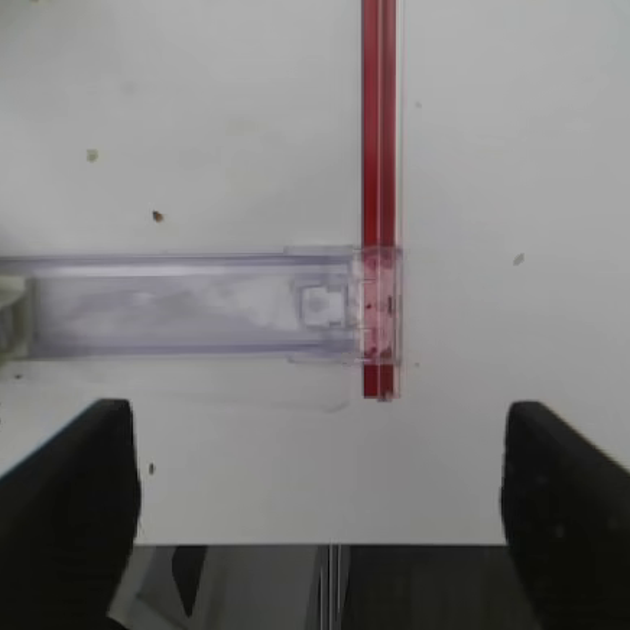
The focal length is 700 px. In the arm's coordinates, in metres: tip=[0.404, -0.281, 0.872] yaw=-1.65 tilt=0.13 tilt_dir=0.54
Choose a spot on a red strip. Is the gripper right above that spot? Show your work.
Red strip: at (380, 203)
Where the gripper would land: (345, 273)
Gap right in the image ≈ 0.010 m
Gap up in the image ≈ 0.023 m
Image right, in the arm's axes = (cos(yaw), sin(yaw)) = (cos(-1.65), sin(-1.65)) = (-0.079, -0.997)
Image up, in the arm's axes = (-sin(yaw), cos(yaw)) = (0.997, -0.079)
Move = gap right × image right + gap up × image up = 0.010 × (-0.079, -0.997) + 0.023 × (0.997, -0.079) = (0.022, -0.012) m
Goal = tip + move = (0.404, -0.281) + (0.022, -0.012) = (0.426, -0.293) m
Length of the move = √(0.022² + (-0.012)²) = 0.025 m
Lined up (within 0.02 m)? 0.025 ≥ 0.02, so no
